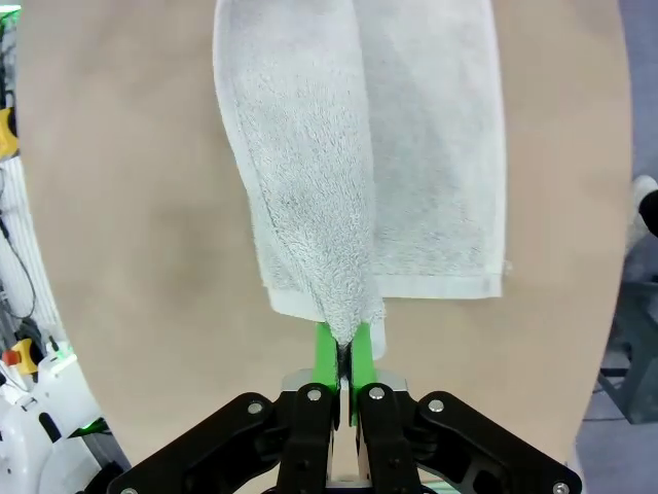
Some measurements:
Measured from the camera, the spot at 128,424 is 43.1 centimetres away.
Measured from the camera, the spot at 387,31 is 20.5 centimetres away.
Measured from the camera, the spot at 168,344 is 34.5 centimetres away.
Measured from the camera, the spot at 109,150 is 29.0 centimetres away.
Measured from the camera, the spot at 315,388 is 10.8 centimetres away.
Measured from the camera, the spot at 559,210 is 21.4 centimetres away.
